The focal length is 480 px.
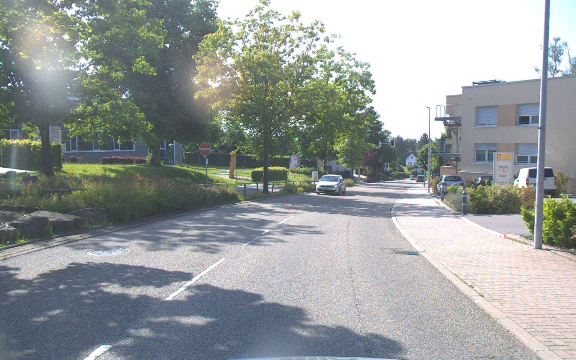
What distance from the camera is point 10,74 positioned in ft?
75.2

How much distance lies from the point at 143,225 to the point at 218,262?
19.4ft

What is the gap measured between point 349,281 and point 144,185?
10.6m

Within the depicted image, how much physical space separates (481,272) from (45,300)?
6.34 metres

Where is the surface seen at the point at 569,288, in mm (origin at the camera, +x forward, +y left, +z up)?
(6609, -3772, -1452)

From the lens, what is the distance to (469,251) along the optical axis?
9.91 meters

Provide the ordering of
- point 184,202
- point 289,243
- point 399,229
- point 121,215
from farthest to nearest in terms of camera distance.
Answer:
point 184,202, point 399,229, point 121,215, point 289,243

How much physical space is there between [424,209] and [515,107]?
20643 mm

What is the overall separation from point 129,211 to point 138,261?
18.9 feet

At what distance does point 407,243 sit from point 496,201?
1016cm

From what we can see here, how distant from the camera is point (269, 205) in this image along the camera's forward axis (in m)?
22.6

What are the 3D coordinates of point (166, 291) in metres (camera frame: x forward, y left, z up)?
(6.31, 1.64, -1.43)

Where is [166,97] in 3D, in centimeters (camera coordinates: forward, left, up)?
(3862, 1005, 609)

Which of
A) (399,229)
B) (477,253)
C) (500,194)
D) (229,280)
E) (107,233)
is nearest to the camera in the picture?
(229,280)

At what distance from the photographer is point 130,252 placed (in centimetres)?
938

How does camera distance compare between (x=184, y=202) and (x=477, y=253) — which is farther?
(x=184, y=202)

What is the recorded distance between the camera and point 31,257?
8397mm

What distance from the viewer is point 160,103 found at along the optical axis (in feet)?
129

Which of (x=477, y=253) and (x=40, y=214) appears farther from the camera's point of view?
(x=40, y=214)

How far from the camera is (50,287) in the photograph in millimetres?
6360

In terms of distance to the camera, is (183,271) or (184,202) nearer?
(183,271)

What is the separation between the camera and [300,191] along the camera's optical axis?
36.6 meters

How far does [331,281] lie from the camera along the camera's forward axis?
23.4ft
